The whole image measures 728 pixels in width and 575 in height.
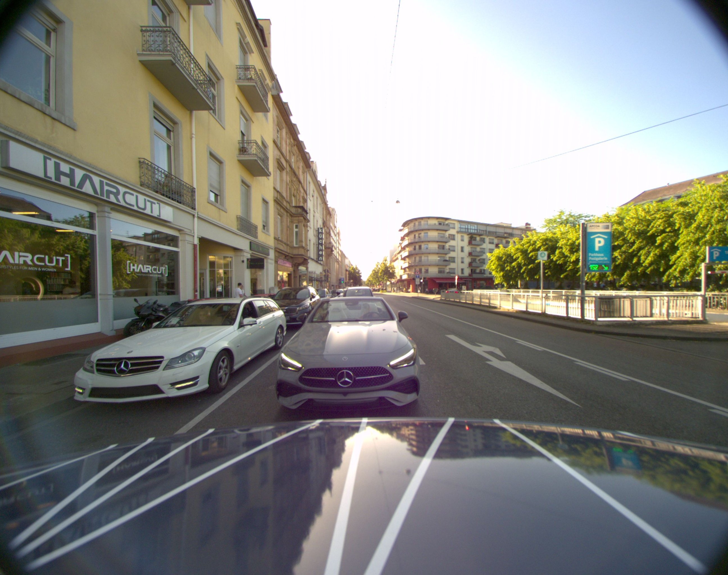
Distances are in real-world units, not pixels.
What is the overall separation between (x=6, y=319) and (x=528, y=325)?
50.8ft

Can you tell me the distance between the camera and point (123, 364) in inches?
133

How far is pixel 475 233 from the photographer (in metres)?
65.6

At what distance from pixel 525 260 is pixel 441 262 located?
31228 mm

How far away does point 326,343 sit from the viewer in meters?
3.50

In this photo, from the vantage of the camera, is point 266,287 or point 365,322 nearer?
point 365,322

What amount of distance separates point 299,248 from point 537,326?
63.3 feet

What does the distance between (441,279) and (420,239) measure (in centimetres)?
1074

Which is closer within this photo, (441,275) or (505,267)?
(505,267)

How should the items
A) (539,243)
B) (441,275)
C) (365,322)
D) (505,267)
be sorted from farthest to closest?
1. (441,275)
2. (505,267)
3. (539,243)
4. (365,322)

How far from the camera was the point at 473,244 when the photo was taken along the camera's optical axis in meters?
66.3

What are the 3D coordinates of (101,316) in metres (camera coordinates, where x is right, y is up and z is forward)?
(-6.85, -0.67, 6.64)

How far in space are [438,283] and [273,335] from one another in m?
59.2

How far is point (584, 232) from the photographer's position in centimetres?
1026

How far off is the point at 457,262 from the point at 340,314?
2500 inches

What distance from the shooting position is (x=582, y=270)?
1029 cm

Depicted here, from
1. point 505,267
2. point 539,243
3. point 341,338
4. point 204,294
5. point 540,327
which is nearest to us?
point 341,338

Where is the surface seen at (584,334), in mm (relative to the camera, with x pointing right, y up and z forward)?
(7643, -1524, 8907)

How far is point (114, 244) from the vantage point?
7110 millimetres

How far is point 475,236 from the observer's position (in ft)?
221

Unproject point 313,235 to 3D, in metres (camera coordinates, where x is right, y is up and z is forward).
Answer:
(-6.89, 7.26, 33.89)

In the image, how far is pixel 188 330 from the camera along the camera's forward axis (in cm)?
540

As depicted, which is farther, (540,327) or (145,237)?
(540,327)
